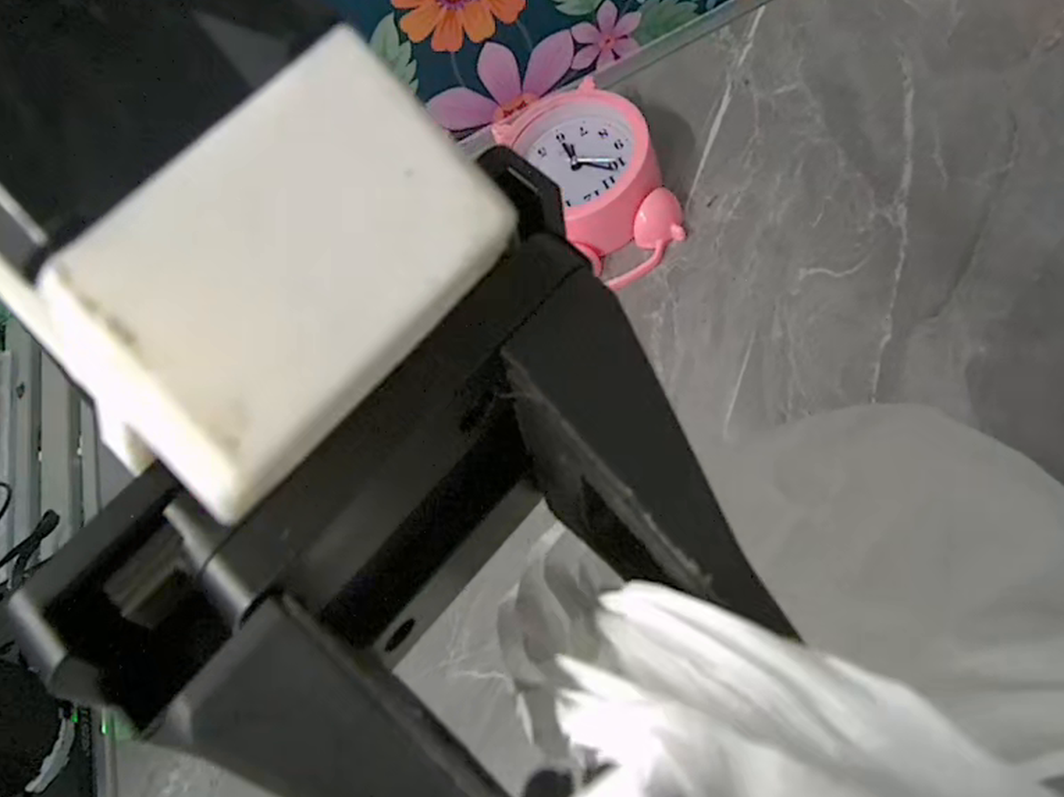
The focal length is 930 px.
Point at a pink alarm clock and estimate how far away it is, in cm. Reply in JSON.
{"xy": [577, 132], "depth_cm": 62.9}
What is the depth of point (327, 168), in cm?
7.8
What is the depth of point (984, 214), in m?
0.548
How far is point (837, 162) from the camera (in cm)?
59.9
